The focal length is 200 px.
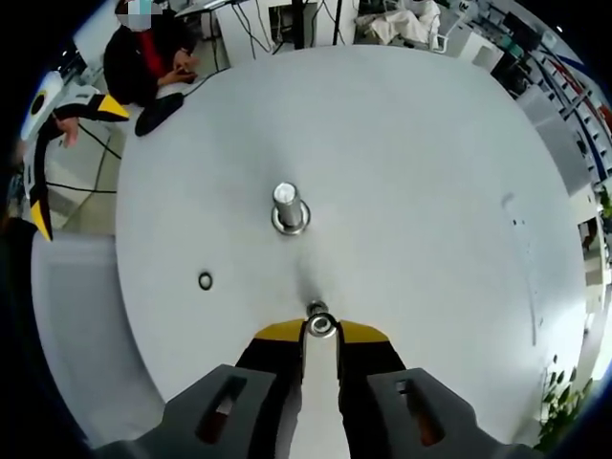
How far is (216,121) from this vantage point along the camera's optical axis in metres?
0.24

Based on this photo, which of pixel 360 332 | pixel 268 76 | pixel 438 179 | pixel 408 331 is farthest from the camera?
pixel 268 76

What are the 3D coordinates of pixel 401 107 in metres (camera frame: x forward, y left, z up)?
(0.253, -0.139, 0.200)

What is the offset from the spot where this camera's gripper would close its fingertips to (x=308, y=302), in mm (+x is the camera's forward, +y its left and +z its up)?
(61, 8, -4)

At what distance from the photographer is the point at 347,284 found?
0.627ft

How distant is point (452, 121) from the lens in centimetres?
25.3

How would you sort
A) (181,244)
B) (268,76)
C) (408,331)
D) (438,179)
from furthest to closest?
(268,76), (438,179), (181,244), (408,331)

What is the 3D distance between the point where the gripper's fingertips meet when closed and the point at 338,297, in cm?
6.6

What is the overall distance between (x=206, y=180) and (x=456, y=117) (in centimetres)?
42.7

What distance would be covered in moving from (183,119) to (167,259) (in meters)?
0.23

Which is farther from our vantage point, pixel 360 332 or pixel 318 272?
pixel 318 272

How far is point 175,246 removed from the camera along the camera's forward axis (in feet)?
0.65

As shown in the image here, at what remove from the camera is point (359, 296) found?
18.8 centimetres

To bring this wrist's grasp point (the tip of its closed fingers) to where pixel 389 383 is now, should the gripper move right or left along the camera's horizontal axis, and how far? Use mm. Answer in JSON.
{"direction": "right", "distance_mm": 23}

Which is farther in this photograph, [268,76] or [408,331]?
[268,76]

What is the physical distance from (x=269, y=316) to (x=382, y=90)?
368mm

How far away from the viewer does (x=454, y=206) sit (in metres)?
0.21

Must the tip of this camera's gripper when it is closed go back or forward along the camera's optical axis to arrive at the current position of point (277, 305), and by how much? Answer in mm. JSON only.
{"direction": "forward", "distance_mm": 60}

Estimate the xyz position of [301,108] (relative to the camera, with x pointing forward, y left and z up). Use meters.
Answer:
(0.245, 0.016, 0.176)

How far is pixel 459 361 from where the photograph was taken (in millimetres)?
166

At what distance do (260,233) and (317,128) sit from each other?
0.497 feet

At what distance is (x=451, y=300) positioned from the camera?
0.19 meters

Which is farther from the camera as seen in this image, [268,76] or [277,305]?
[268,76]

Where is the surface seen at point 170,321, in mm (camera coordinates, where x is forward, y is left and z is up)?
(177, 165, -102)

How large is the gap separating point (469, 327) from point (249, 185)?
319 mm

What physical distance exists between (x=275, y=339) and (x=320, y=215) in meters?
0.14

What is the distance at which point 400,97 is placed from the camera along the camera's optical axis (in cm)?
26.0
